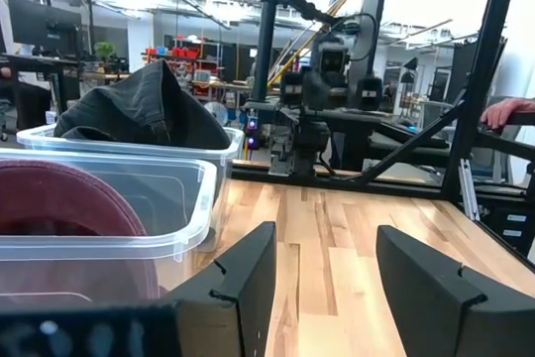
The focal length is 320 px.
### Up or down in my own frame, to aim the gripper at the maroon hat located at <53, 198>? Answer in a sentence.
To aim directly at the maroon hat located at <53, 198>, the end effector must shift, in its own frame, down.

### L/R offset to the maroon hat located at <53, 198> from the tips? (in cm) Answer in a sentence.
Laterally, the maroon hat located at <53, 198> lies away from the gripper tips by 17.5 centimeters to the left.

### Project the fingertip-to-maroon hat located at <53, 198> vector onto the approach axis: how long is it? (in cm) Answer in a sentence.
The forward distance from the fingertips along the gripper's pointing direction to the maroon hat located at <53, 198> is 9.6 centimeters.

